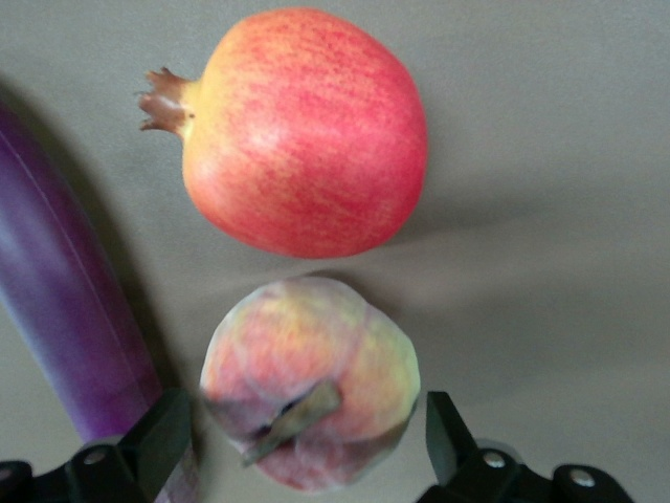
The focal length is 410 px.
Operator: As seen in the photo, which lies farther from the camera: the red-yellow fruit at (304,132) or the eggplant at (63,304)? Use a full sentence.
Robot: In this photo, of the red-yellow fruit at (304,132) and the eggplant at (63,304), the more distant one is the eggplant.
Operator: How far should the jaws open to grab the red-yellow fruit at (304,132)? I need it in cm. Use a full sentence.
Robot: Width-wise, the red-yellow fruit at (304,132) comes in at 7.2 cm.
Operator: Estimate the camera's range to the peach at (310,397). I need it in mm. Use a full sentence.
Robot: The peach at (310,397) appears at a camera distance of 130 mm.
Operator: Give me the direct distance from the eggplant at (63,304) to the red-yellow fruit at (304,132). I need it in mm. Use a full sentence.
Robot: A straight line from the eggplant at (63,304) to the red-yellow fruit at (304,132) would be 124 mm long.
